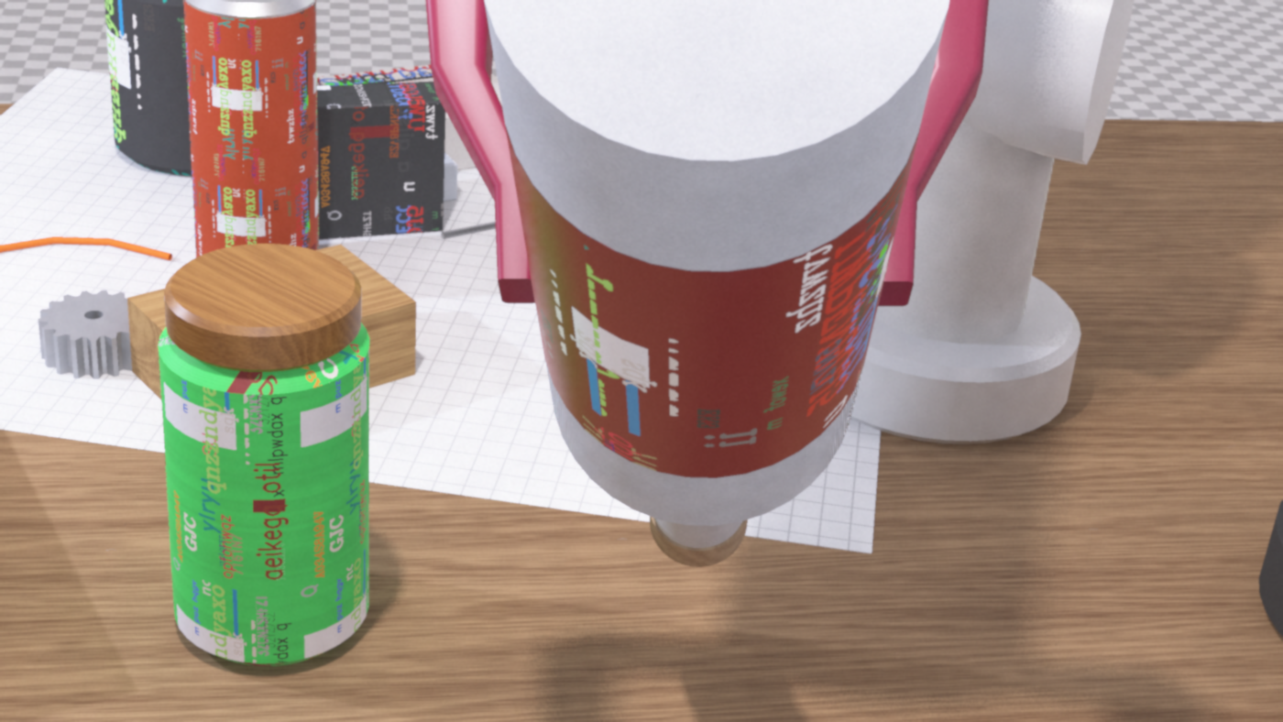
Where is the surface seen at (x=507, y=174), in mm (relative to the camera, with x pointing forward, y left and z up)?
(454, 32, 44)

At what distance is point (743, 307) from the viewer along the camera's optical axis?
34.5 cm

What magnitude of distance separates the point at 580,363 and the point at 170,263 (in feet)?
1.64

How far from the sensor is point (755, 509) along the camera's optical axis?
0.46 metres

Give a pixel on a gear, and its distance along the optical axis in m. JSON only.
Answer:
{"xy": [86, 334], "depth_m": 0.759}

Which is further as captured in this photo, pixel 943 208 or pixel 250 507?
pixel 943 208

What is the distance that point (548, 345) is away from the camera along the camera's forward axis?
0.42 metres

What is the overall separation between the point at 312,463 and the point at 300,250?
69 millimetres

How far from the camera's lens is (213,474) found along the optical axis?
577 mm

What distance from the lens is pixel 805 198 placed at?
311 millimetres

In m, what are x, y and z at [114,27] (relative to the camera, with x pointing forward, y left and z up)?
(0.907, 0.249, 0.158)

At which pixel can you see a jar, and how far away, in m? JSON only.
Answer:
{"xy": [267, 452], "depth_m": 0.571}

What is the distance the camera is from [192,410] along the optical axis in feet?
1.87

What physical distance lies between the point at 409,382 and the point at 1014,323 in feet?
0.81

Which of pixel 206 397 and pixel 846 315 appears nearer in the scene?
pixel 846 315

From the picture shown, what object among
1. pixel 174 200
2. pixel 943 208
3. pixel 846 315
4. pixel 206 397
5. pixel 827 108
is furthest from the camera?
pixel 174 200

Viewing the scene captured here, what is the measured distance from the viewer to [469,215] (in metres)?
0.92

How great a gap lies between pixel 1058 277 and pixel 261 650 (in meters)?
0.46

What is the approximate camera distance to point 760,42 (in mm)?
301
